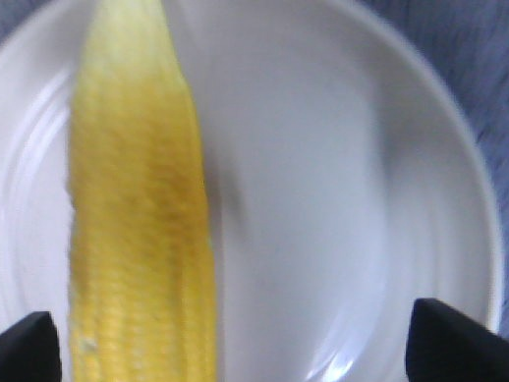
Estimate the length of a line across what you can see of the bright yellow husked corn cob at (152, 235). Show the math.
Real size: about 4.4 cm
Endpoints: (73, 237), (208, 234)
Size in pixels = sqrt((208 - 73)^2 + (237 - 234)^2) = 135 px
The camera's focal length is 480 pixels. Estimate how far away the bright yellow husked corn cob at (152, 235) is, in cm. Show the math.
Distance = focal length * real size / size in pixels = 480 * 4.4 / 135 = 15.6 cm
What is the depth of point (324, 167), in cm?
17.4
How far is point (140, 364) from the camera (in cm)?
15.3
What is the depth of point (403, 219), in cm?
16.7
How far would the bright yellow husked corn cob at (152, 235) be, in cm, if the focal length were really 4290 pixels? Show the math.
Distance = focal length * real size / size in pixels = 4290 * 4.4 / 135 = 139.8 cm
